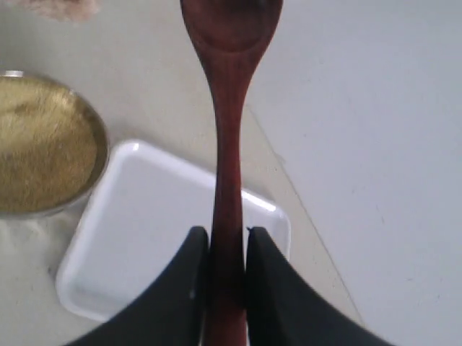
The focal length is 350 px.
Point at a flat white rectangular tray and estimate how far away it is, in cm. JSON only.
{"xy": [145, 238], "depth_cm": 38.2}
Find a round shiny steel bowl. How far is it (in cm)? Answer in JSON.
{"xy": [102, 154], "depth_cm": 34.0}
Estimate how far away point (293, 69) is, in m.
0.50
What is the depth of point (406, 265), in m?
0.45
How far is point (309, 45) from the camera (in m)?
0.47
